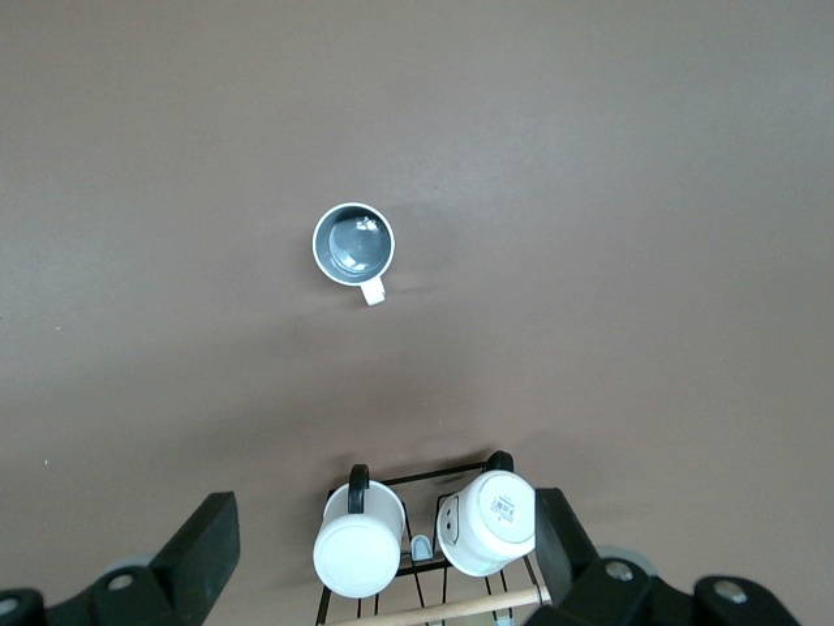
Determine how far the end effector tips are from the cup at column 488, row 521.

That's about 35.9 cm.

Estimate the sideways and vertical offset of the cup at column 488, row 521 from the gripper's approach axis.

Move 7.9 cm to the right and 17.6 cm down.

